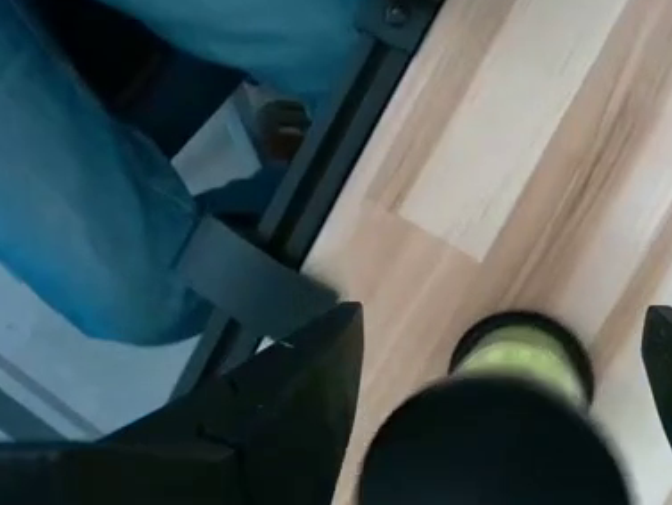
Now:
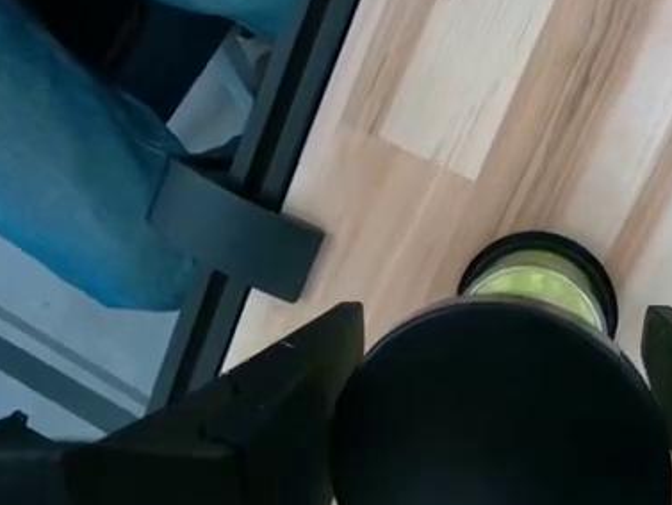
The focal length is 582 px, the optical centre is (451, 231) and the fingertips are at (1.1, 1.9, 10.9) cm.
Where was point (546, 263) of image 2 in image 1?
[537, 341]
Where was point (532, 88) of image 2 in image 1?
[539, 185]
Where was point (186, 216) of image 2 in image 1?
[210, 266]
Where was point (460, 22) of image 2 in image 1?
[481, 122]
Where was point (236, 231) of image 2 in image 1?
[256, 284]
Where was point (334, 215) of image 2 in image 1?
[349, 279]
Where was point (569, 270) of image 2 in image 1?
[557, 350]
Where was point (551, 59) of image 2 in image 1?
[558, 163]
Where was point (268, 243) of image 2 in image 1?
[284, 298]
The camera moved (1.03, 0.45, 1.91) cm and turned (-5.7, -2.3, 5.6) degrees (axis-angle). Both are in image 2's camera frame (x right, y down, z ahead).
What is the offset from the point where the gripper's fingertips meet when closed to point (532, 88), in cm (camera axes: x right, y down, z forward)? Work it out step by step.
In image 1: (539, 185)
Lens distortion: small
Corrected for the turn = (539, 185) rotated by (5.7, 2.3, -5.6) degrees = (557, 116)
Shift in y = 116 - 88 = 28 px
Pixels from centre = 116 - 231 = -115 px
Depth = (focal length × move down - pixels from centre × move ahead) / shift = (582 × 0.45 - (-115) × 1.91) / 28 = (261.9 - (-219.65)) / 28 = 481.55 / 28 = 17.2 cm
Right of the camera = (x - centre x) × depth / focal length = (532 - 451) × 17.2 / 582 = 2.4 cm
Down from the camera = (y - centre y) × depth / focal length = (88 - 231) × 17.2 / 582 = -4.2 cm
Offset = (right, down, depth) - fingertips = (2.4, -4.2, 17.2) - (1.1, 1.9, 10.9) = (1.3, -6.1, 6.3) cm
Is that point where the fingertips would close? no
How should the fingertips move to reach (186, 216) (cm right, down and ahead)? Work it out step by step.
In image 1: (210, 266)
Lens distortion: small
Corrected for the turn = (210, 266) rotated by (5.7, 2.3, -5.6) degrees = (239, 230)
Shift in x = 239 - 186 = 53 px
Pixels from centre = 239 - 451 = -212 px
Depth = (focal length × move right - pixels from centre × move ahead) / shift = (582 × 1.03 - (-212) × 1.91) / 53 = (599.46 - (-404.92)) / 53 = 1004.38 / 53 = 19.0 cm
Right of the camera = (x - centre x) × depth / focal length = (186 - 451) × 19.0 / 582 = -8.7 cm
Down from the camera = (y - centre y) × depth / focal length = (216 - 231) × 19.0 / 582 = -0.5 cm
Offset = (right, down, depth) - fingertips = (-8.7, -0.5, 19.0) - (1.1, 1.9, 10.9) = (-9.8, -2.4, 8.1) cm
Is that point where the fingertips would close? no
